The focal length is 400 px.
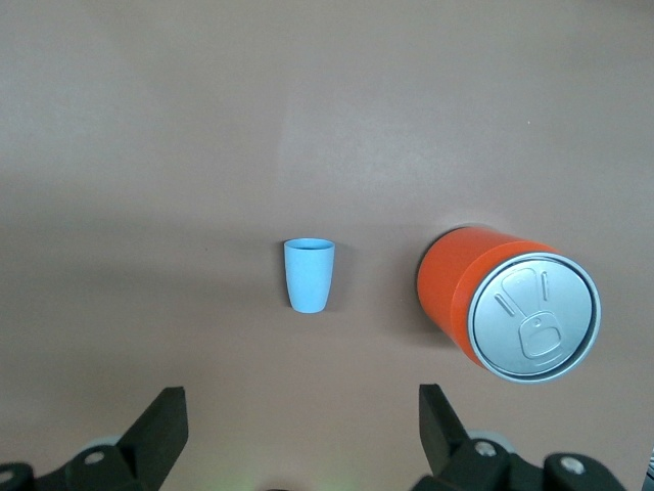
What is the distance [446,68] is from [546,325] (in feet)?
1.360

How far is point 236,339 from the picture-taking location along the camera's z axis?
26.66 inches

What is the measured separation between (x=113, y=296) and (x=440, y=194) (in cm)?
57.0

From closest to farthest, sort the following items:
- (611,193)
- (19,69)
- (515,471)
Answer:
(515,471) < (19,69) < (611,193)

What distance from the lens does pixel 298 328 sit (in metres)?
0.679

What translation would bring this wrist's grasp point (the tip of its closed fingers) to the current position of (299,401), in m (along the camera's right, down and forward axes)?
(-0.042, 0.213, 0.534)

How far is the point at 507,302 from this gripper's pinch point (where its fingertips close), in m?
0.370

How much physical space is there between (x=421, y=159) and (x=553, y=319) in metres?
0.312

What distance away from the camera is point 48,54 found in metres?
0.598

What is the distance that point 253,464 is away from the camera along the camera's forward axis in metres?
0.713

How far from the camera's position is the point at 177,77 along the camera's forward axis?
61.0 centimetres

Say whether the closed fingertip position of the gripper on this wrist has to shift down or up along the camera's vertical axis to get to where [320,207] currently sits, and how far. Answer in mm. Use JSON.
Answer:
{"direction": "up", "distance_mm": 125}

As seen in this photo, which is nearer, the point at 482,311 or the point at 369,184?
the point at 482,311

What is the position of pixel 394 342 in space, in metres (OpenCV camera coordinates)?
(0.114, 0.165, 0.689)

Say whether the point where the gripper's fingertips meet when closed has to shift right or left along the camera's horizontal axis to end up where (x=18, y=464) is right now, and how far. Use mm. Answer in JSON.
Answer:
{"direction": "left", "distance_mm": 75}

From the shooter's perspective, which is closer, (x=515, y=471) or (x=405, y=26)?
(x=515, y=471)

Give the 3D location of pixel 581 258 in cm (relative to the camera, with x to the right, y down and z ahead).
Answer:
(43.6, 1.9, 67.8)

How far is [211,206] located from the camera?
64.2 centimetres

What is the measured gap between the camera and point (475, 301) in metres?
0.463

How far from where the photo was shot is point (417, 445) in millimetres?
719

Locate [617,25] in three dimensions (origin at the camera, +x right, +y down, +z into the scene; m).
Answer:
(0.457, -0.352, 0.622)

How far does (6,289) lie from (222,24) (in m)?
0.557

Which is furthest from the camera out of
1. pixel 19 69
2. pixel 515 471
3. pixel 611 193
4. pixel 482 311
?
pixel 611 193

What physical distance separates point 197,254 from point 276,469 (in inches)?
16.36

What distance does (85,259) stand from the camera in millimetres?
647

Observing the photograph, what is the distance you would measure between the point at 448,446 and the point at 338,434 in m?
0.655
